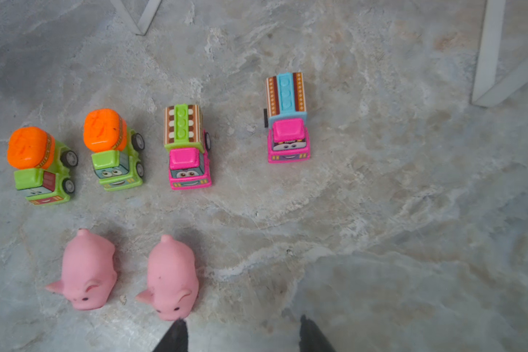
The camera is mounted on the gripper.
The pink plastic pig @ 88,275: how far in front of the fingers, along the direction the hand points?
5.8 cm
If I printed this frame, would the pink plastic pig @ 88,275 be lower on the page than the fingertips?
no
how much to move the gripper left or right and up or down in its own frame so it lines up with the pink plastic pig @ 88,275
9.7 cm to the left and 2.7 cm down
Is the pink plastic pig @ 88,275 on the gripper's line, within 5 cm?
no
